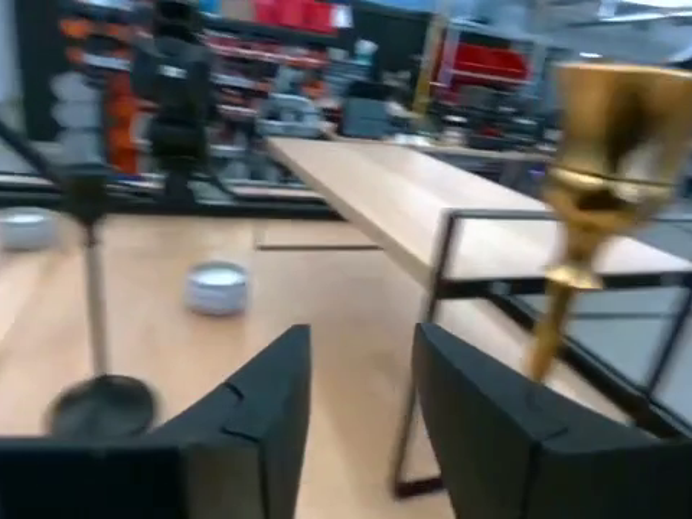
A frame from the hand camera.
Question: How far ahead, along the approach direction, is the small round bowl located at (216, 283) from the gripper fingers?
Answer: About 308 millimeters.

Question: How far to the left or right of where the gripper is pointing is the small round bowl located at (216, 283)?
Answer: Left 105 millimeters.

Question: How far is it, along the gripper's heading, from the fingertips to the black holder located at (104, 410)?
Answer: About 155 millimeters.

Question: The black holder located at (104, 410) on the left side of the tool? True or false?
Answer: True.

Question: From the hand camera, give the black holder located at (104, 410)'s vertical offset from the gripper centerline.
Answer: Down 143 millimeters.

